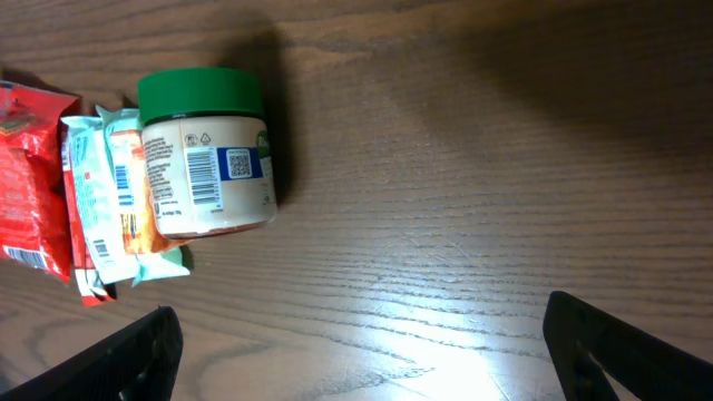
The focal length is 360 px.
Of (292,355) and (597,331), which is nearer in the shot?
(597,331)

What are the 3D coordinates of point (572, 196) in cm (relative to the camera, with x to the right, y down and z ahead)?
(10.6, -0.1, 17.4)

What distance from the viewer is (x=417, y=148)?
0.652 feet

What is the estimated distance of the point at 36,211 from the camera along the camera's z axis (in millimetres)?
288

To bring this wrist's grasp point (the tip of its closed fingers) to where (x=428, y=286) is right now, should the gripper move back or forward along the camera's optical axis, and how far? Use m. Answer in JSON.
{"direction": "forward", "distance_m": 0.110}

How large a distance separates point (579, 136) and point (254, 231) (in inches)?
7.75

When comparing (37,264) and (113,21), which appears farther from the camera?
(37,264)

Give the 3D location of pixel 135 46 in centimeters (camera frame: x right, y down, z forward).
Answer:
(-16.2, -11.4, 26.6)

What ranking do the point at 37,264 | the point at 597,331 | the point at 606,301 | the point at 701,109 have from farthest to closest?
the point at 37,264, the point at 606,301, the point at 701,109, the point at 597,331

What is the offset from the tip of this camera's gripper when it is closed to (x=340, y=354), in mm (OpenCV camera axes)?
(-8, 65, 136)

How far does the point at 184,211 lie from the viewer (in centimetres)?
17.9

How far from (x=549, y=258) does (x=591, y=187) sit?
0.04 meters

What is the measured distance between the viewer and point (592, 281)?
17.5 cm

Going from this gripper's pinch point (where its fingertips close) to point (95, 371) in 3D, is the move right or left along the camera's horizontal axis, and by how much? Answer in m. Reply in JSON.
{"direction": "left", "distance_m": 0.048}

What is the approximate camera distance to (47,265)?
11.69 inches

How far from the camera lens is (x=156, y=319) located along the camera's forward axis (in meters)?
0.09

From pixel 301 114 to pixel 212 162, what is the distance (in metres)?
0.07

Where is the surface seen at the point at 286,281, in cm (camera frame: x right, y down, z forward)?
(-4.4, 5.5, 24.0)

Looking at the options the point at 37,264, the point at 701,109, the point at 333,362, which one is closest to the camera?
the point at 701,109

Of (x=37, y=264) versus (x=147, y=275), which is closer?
(x=147, y=275)

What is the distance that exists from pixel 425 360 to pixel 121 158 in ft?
0.70

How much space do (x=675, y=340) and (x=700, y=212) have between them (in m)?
0.06

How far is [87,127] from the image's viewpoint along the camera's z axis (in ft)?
0.87

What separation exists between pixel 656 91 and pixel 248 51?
0.22 meters

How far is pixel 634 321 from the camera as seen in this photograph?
17.0cm

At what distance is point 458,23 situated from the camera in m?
0.18

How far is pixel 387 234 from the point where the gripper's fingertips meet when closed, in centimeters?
11.8
